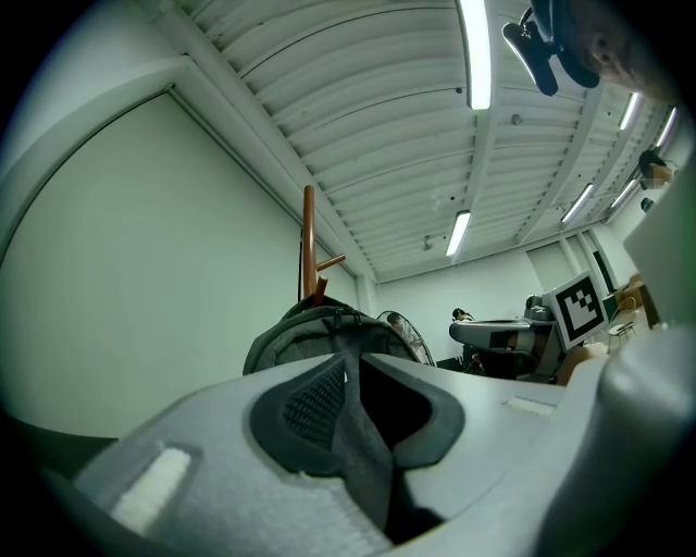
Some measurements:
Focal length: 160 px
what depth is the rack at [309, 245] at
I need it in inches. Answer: The rack at [309, 245] sits about 16.0 in away.
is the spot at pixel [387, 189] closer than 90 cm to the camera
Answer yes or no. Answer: no
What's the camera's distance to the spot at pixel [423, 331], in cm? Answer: Close to 309.6 cm.
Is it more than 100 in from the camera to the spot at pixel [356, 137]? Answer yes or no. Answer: no
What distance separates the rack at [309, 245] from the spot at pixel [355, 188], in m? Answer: Around 1.657 m, point to point.
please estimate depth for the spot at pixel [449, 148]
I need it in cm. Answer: Maybe 129.5 cm.
